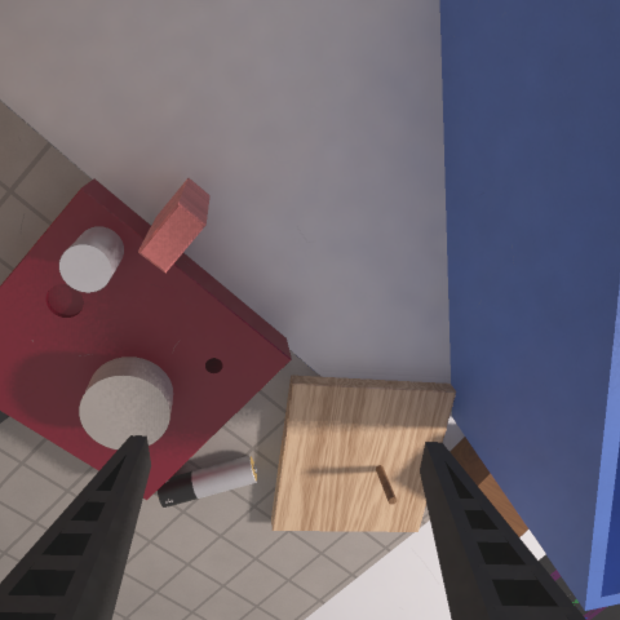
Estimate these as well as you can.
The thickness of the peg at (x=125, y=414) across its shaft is 3.7cm.
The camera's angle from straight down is 24°.
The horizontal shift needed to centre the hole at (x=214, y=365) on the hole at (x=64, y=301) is 6.7cm.
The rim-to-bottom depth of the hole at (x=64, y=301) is 0.3cm.
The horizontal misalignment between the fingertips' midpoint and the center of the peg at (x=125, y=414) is 7.1cm.
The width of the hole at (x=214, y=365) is 0.8cm.
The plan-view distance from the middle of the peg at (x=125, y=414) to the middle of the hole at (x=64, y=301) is 5.0cm.
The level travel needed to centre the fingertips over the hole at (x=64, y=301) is 8.0cm.
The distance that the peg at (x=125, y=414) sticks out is 1.6cm.
